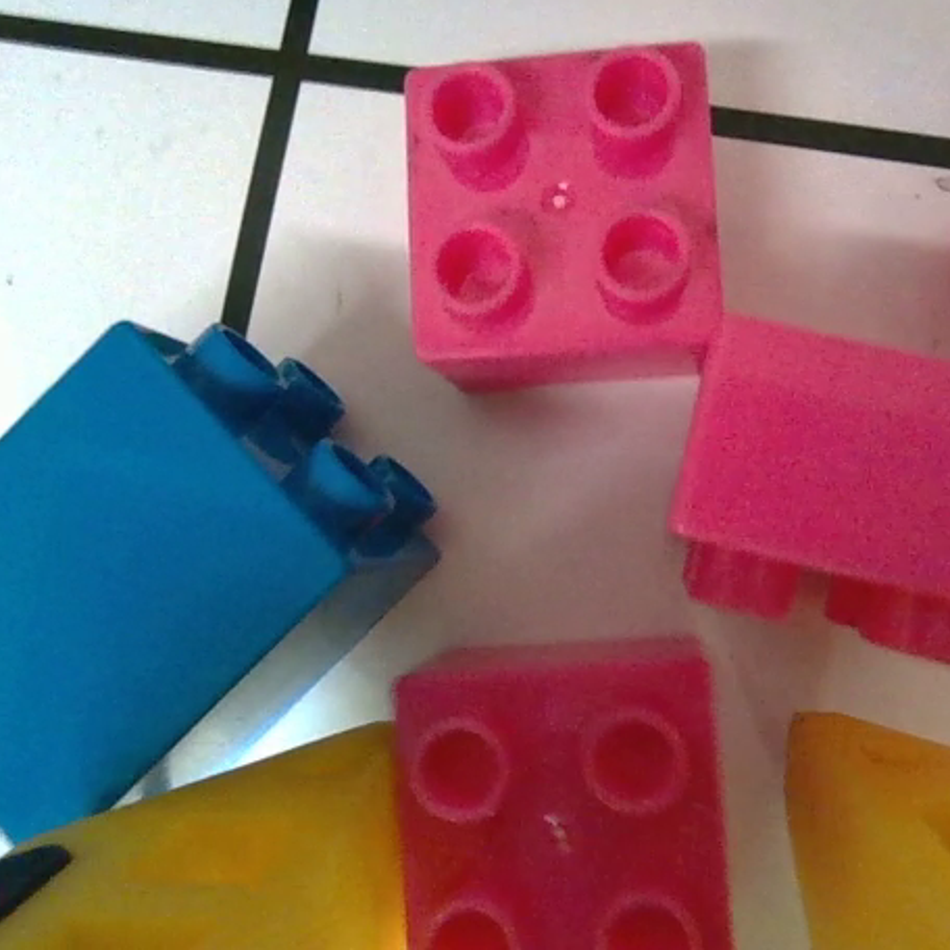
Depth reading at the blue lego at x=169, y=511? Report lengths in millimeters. 72
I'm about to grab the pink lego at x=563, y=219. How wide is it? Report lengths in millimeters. 31
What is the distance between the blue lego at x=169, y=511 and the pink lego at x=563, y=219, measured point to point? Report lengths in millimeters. 46
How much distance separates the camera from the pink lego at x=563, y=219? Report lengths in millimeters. 83
